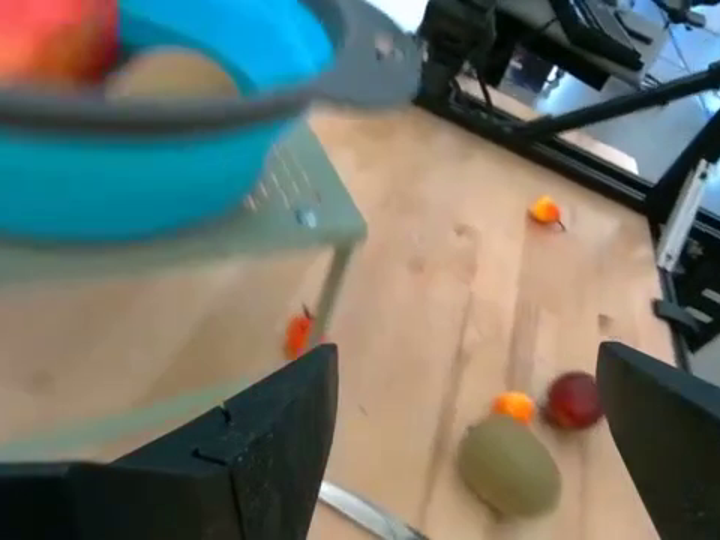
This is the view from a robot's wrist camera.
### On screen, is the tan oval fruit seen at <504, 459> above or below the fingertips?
below

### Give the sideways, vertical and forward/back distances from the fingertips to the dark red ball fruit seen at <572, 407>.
right by 0.104 m, then down by 0.165 m, then forward by 0.215 m

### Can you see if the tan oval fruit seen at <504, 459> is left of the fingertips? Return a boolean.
false

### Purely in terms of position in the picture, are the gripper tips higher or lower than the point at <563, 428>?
higher

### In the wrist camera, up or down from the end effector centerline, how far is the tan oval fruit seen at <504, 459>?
down by 0.160 m

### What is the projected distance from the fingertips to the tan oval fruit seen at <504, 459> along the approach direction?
about 0.153 m

